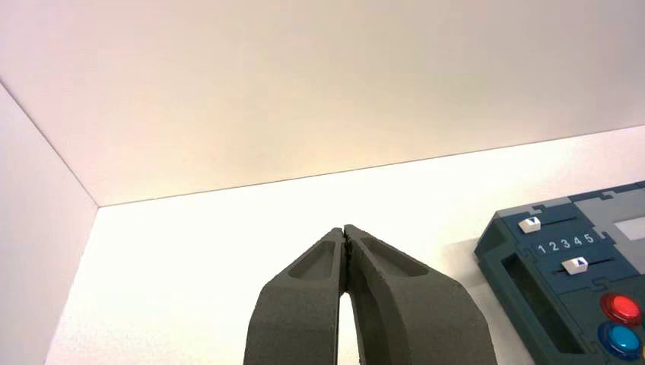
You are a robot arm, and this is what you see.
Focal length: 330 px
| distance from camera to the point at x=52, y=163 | 18.1 inches. |
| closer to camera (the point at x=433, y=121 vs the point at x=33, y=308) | The point at x=33, y=308. |
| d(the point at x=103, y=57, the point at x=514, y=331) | 23.2 inches. |
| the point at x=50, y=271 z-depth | 16.9 inches. |
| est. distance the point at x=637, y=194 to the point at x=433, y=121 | 10.8 inches. |
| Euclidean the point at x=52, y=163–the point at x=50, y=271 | 5.9 inches. |
